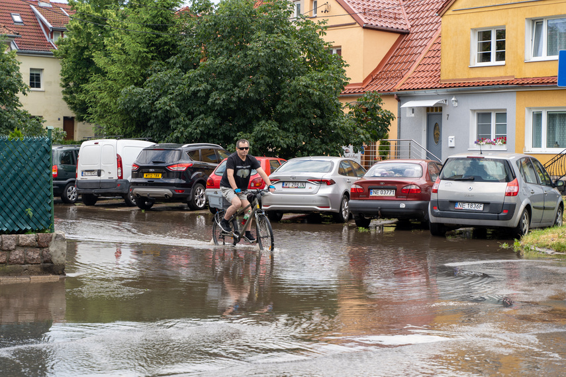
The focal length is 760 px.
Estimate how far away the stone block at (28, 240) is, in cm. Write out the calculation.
Endpoints: (18, 240), (36, 240)
Physical size ≈ 21.5 cm
Size in pixels = 36 − 18 = 18 px
Distance from the camera = focal length × physical size ÷ size in pixels = 760 × 21.5 ÷ 18 = 907.8 cm
